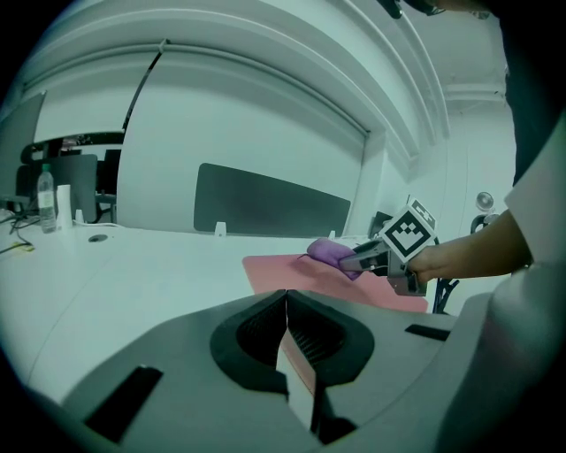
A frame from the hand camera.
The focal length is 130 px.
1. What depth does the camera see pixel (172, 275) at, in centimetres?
The depth is 21.4 centimetres.
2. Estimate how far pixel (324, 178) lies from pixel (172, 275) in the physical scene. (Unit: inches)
That's roughly 39.7 inches.
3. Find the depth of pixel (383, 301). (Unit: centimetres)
Roughly 25.5 centimetres from the viewpoint.
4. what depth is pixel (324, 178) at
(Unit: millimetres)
943 millimetres, roughly.
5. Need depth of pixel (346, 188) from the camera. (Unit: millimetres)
Somewhere near 1083 millimetres.
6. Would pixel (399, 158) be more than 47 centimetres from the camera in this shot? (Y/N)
Y
